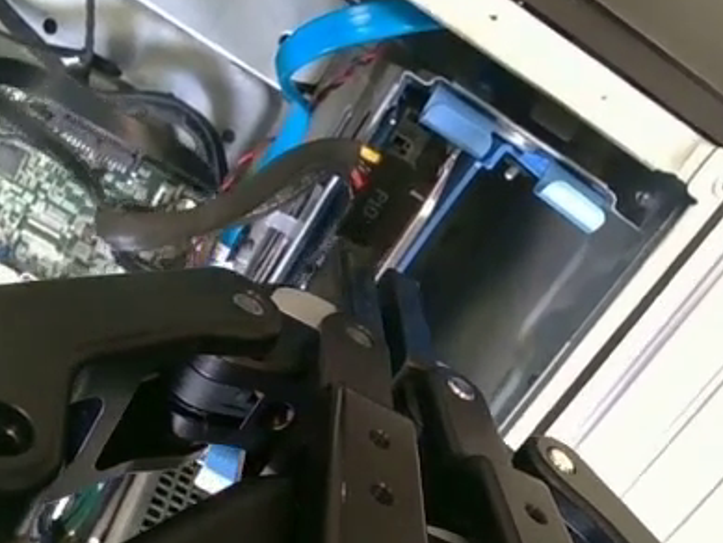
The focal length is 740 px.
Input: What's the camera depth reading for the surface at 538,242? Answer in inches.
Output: about 9.1 inches
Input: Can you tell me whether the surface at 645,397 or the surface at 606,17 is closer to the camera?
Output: the surface at 606,17
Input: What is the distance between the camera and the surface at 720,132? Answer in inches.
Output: about 6.1 inches
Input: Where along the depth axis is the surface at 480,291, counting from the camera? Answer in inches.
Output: about 10.1 inches
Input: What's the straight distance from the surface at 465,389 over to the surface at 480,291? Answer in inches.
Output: about 5.1 inches
